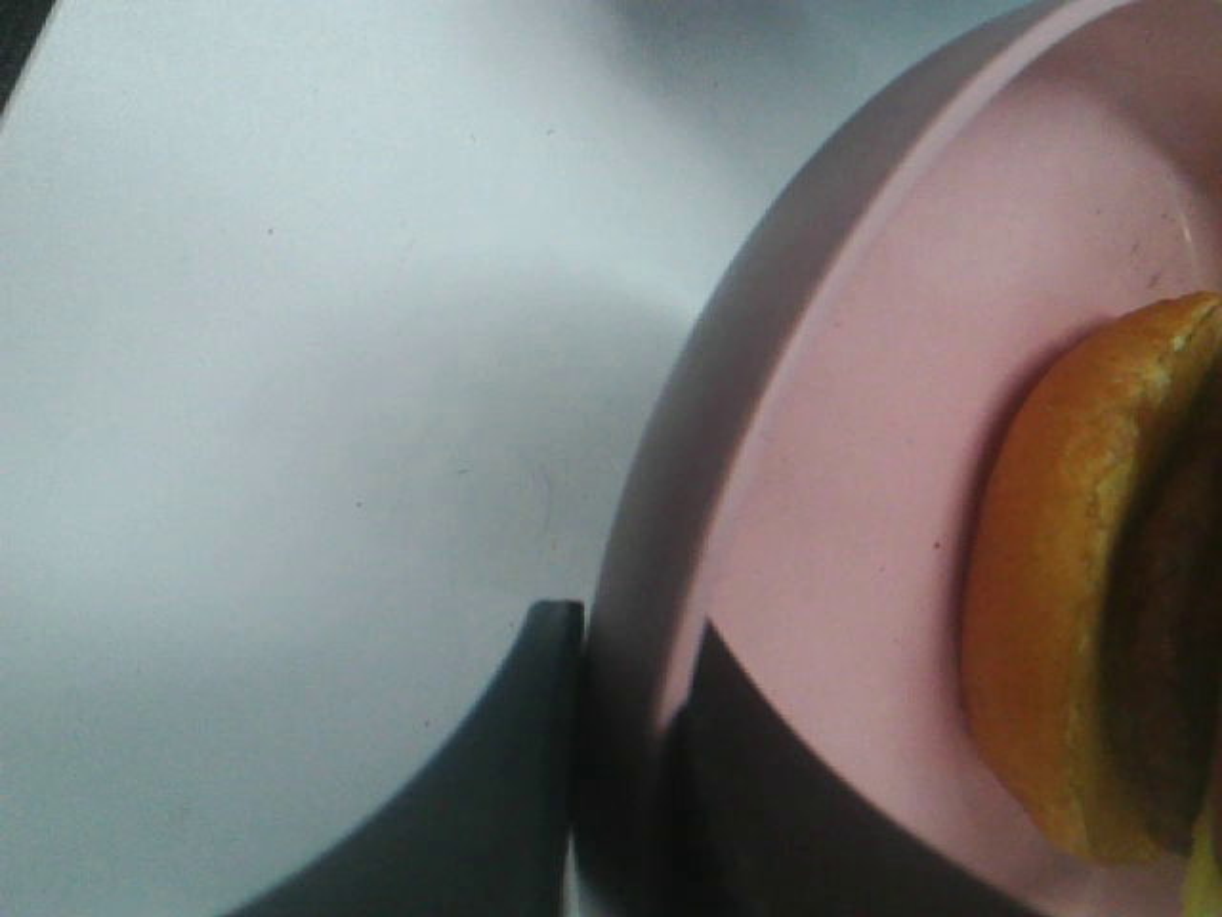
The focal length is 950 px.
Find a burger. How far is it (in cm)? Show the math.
Position in the image: (1089, 614)
Edges: (1090, 335), (1090, 858)
Span in the image = 858 − 335 = 523 px
Actual span ≈ 8.4 cm
Depth = focal length × actual span / span in the image = 950 × 8.4 / 523 = 15.3 cm
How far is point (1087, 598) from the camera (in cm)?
15.0
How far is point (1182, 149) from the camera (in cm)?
16.4
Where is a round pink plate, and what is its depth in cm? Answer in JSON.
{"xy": [841, 478], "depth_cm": 14.8}
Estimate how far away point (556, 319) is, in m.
0.29
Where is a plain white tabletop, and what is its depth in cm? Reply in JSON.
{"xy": [287, 381], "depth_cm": 24.5}
